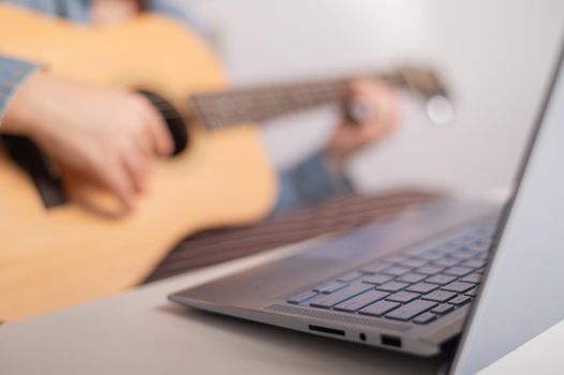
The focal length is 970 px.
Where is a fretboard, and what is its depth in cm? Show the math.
Location: (296, 98)
Opposite edges: (195, 110), (438, 78)
Apparent size = √((438 - 195)² + (110 - 78)²) = 245 px
True size ≈ 36.6 cm
Depth = focal length · true size / apparent size = 970 · 36.6 / 245 = 144.9 cm
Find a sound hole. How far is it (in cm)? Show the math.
Location: (169, 120)
Opposite edges: (151, 91), (186, 147)
Apparent size = √((186 - 151)² + (147 - 91)²) = 66 px
True size ≈ 8.9 cm
Depth = focal length · true size / apparent size = 970 · 8.9 / 66 = 130.8 cm
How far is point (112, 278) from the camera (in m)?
1.15
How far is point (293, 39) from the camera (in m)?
1.86
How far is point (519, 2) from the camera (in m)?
2.18
